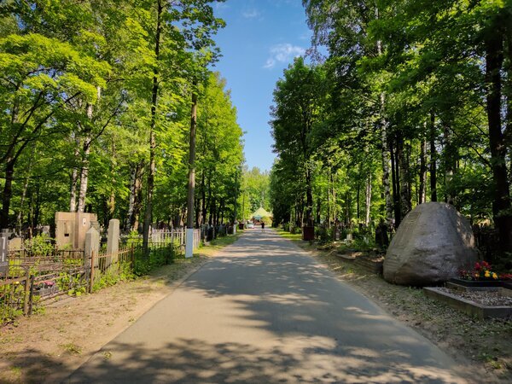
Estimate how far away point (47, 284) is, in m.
7.039
